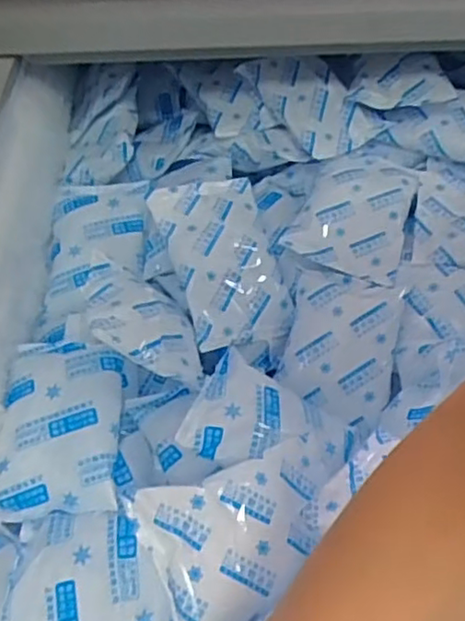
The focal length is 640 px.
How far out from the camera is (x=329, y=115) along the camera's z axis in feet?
2.11

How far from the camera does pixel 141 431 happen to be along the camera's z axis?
489 mm

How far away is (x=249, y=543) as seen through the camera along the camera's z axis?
394mm

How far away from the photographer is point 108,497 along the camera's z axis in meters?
0.44

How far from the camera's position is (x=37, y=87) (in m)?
0.63

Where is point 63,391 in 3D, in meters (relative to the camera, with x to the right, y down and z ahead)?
(-0.126, 0.060, 0.479)

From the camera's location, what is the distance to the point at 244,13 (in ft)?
1.89

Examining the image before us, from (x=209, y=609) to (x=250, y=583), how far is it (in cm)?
3.1

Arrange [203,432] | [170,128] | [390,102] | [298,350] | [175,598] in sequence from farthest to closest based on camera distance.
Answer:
[170,128], [390,102], [298,350], [203,432], [175,598]

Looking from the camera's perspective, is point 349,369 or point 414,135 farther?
point 414,135

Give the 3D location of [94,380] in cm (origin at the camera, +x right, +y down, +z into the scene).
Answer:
(-10.4, 5.3, 48.4)

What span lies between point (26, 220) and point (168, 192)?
0.421 feet

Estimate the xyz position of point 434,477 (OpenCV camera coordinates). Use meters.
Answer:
(0.077, 0.064, 0.241)

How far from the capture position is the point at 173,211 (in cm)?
58.4

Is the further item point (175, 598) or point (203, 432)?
point (203, 432)

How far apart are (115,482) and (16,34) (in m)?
0.40

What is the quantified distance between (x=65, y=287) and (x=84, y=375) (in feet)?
0.46

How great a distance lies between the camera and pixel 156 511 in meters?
0.38

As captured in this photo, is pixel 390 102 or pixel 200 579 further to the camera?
pixel 390 102

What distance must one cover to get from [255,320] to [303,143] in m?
0.20

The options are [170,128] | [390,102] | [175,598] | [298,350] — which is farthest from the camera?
[170,128]

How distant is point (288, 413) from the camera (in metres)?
0.47

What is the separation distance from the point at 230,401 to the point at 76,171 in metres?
0.34
